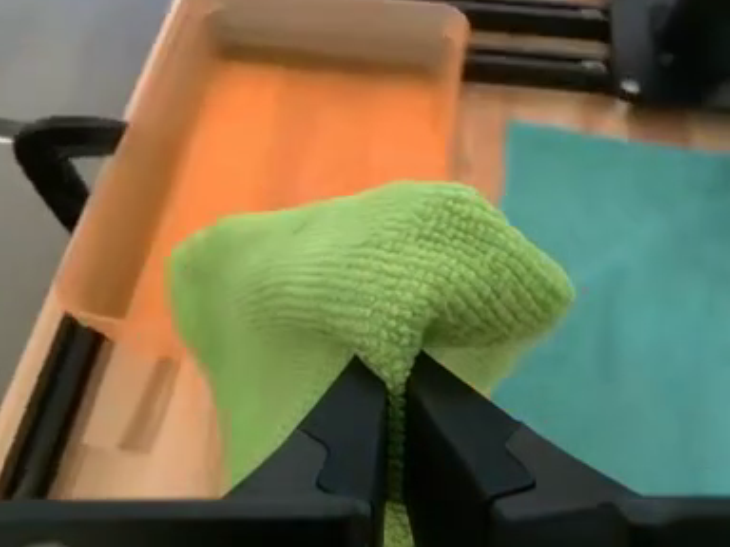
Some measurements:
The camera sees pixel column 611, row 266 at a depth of 38cm.
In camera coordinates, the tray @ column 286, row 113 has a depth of 44cm.
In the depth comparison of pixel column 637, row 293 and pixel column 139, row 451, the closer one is pixel column 139, row 451.
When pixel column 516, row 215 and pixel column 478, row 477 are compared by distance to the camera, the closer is pixel column 478, row 477.
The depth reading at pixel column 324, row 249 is 11cm.
